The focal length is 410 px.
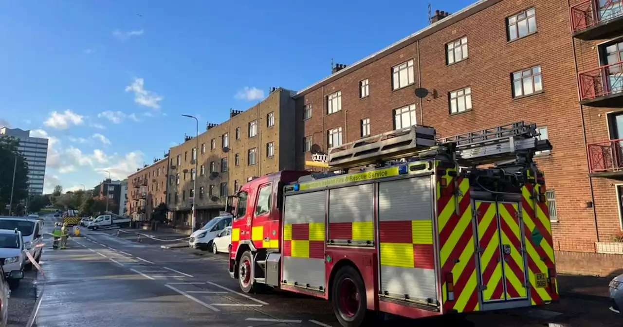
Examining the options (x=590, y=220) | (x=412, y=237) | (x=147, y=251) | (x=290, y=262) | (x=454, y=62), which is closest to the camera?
(x=412, y=237)

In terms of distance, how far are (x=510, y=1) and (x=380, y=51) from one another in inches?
294

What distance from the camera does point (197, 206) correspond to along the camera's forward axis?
151ft

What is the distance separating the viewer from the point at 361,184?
6773mm

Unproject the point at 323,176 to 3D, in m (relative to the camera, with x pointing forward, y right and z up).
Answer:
(8.14, 0.24, -0.26)

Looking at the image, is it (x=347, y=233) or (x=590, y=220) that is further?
(x=590, y=220)

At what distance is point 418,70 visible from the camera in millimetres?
21234

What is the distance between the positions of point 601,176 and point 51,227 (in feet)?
235

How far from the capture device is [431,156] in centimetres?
571

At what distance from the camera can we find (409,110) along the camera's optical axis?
2162cm

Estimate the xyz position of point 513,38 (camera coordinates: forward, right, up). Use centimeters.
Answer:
(1723, 848, 525)

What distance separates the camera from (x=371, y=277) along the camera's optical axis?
6.22 metres

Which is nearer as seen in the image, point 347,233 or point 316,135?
point 347,233

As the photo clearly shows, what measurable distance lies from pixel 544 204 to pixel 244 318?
5440 millimetres

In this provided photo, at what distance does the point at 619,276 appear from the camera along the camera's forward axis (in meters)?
6.77

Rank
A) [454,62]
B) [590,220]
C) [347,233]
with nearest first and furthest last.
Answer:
[347,233] → [590,220] → [454,62]

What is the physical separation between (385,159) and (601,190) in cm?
1120

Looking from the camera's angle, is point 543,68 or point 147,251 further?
point 147,251

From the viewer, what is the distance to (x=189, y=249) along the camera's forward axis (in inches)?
1013

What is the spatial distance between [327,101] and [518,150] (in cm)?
2268

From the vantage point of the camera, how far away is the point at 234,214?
1130 centimetres

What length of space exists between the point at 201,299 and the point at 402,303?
5169 mm

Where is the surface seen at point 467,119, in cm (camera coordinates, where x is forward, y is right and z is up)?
(1867, 710, 201)
